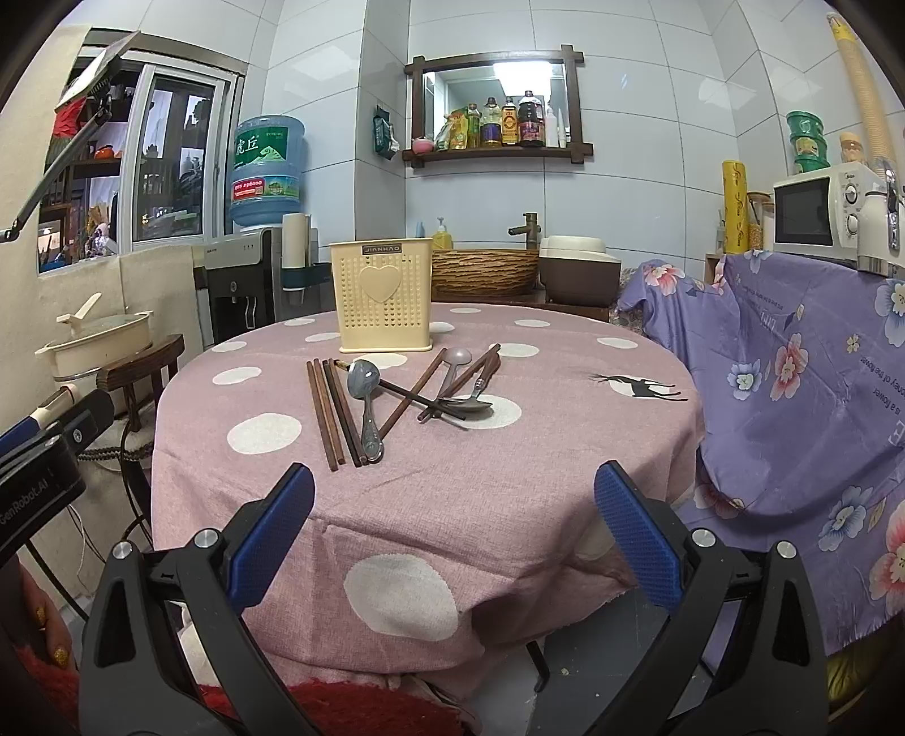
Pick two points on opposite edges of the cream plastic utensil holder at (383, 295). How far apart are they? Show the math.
Real size ≈ 13.2 cm
Opposite edges: (335, 296), (430, 294)
Apparent size = √((430 - 335)² + (296 - 294)²) = 95 px
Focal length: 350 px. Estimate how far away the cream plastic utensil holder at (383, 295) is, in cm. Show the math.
Depth = focal length · real size / apparent size = 350 · 13.2 / 95 = 48.6 cm
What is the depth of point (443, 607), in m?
0.15
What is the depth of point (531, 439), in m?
0.25
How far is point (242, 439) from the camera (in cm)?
24.5
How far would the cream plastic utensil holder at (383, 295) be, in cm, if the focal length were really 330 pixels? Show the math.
Depth = focal length · real size / apparent size = 330 · 13.2 / 95 = 45.9 cm
